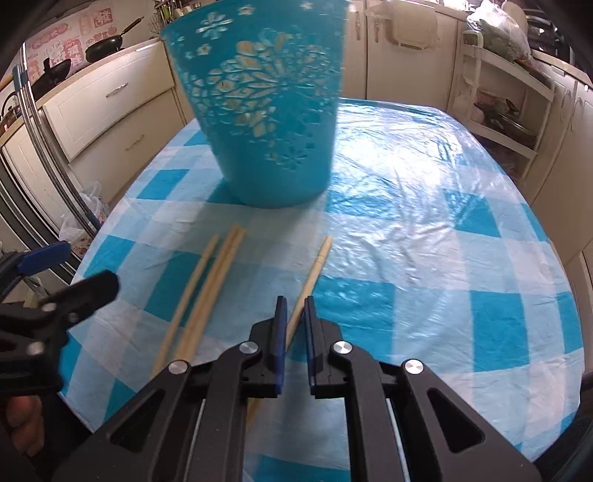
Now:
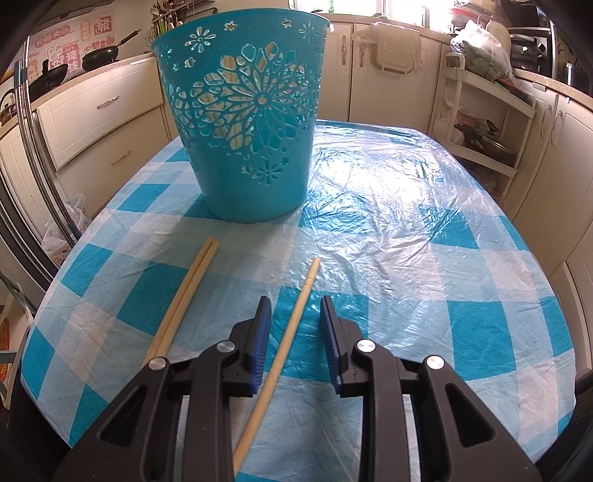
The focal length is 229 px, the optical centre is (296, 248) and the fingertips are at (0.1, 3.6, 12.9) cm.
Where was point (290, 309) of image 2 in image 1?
[320, 298]
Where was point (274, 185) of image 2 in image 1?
[299, 171]
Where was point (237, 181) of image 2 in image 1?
[261, 167]
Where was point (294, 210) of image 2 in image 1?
[320, 194]
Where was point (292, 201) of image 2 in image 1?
[318, 186]
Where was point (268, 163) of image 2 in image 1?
[293, 149]
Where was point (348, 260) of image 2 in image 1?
[375, 247]
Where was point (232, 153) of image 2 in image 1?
[255, 140]
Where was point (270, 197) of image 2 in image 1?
[295, 182]
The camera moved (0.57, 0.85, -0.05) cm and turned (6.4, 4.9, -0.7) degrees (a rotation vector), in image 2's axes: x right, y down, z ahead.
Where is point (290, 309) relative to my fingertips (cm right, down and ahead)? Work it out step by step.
Same point in image 1: (320, 298)
Lens distortion: small
Corrected for the turn = (320, 298) rotated by (-6.4, -4.9, 0.7) degrees = (300, 325)
Shift in y = 325 - 309 = 16 px
Pixels from centre = 325 - 248 = 77 px
Depth = (focal length × move down - pixels from centre × move ahead) / shift = (229 × 0.85 - 77 × (-0.05)) / 16 = (194.65 - (-3.85)) / 16 = 198.5 / 16 = 12.4 cm
Right of the camera = (x - centre x) × depth / focal length = (290 - 296) × 12.4 / 229 = -0.3 cm
Down from the camera = (y - centre y) × depth / focal length = (309 - 248) × 12.4 / 229 = 3.3 cm
From the fingertips = (right, down, depth) - fingertips = (-0.3, 3.3, 12.4) - (0.1, 3.6, 12.9) = (-0.4, -0.3, -0.5) cm
Would the fingertips close on that exact spot? yes
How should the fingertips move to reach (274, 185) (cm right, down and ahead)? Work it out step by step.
Same point in image 1: (299, 171)
Lens distortion: too large to triangulate
Estimated depth ≈ 16.5 cm
Right of the camera ≈ -1.6 cm
Down from the camera ≈ -4.7 cm
From the fingertips = (right, down, depth) - fingertips = (-1.6, -4.7, 16.5) - (0.1, 3.6, 12.9) = (-1.7, -8.3, 3.6) cm
Would the fingertips close on that exact spot? no
